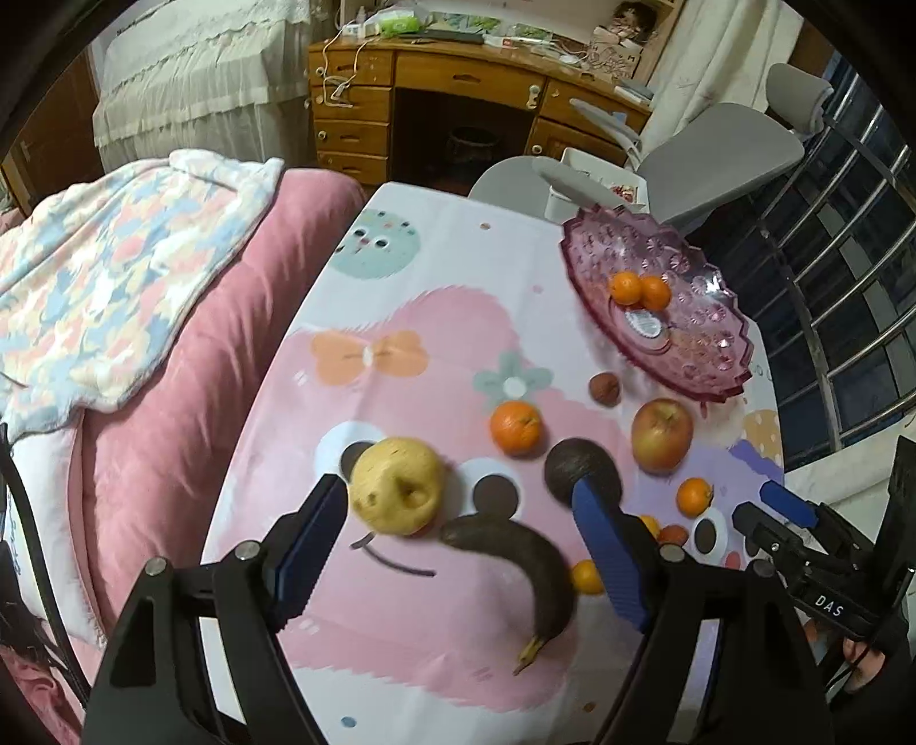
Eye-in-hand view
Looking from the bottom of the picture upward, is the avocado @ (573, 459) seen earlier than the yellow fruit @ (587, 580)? no
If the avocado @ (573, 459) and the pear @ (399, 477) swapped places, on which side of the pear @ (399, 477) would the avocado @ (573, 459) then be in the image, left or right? left
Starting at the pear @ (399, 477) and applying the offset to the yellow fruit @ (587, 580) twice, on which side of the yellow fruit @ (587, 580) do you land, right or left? right
